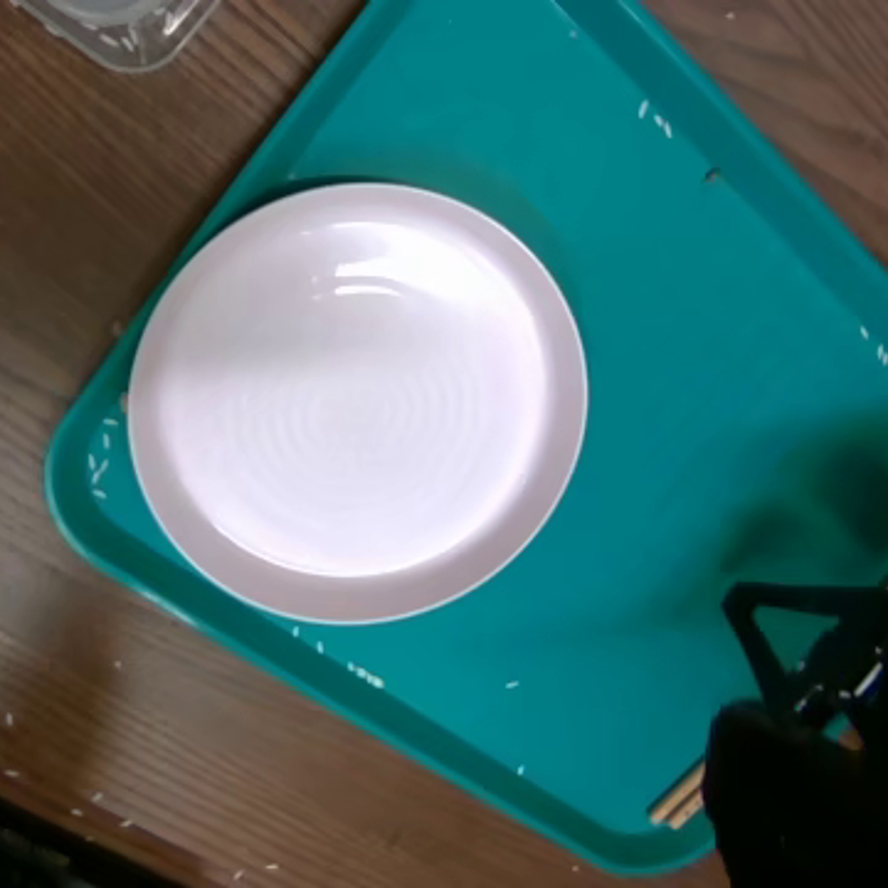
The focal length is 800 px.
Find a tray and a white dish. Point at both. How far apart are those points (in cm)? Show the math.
Tray: at (800, 427), depth ≈ 37.2 cm
White dish: at (361, 381), depth ≈ 33.6 cm
Offset across the image ≈ 20.7 cm
Depth offset = 37.2 - 33.6 = 3.6 cm
Straight-line distance = √(offset across the image² + depth offset²) = √(20.7² + 3.6²) = 21.0 cm
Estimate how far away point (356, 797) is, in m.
0.418
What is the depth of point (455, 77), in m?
0.303
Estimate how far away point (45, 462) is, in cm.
32.4
